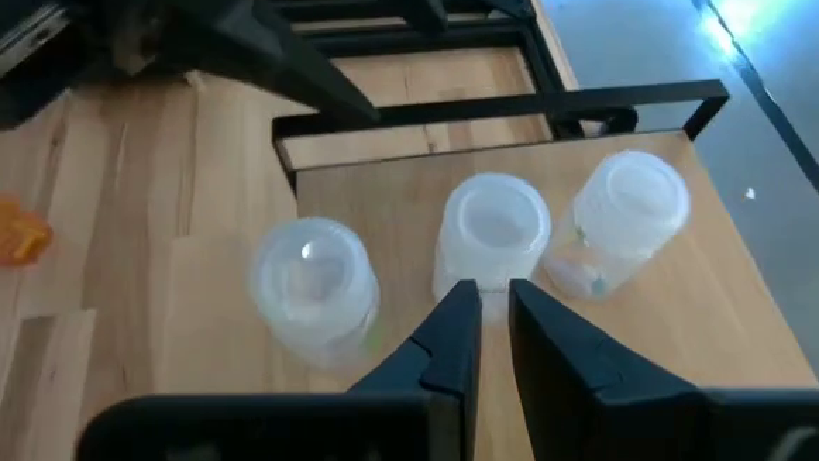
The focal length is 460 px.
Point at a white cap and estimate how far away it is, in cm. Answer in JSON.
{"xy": [632, 203], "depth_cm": 15.1}
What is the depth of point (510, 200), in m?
0.132
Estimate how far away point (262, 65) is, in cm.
13.2
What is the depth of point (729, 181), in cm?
142.1
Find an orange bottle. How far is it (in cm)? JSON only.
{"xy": [23, 230], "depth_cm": 30.4}
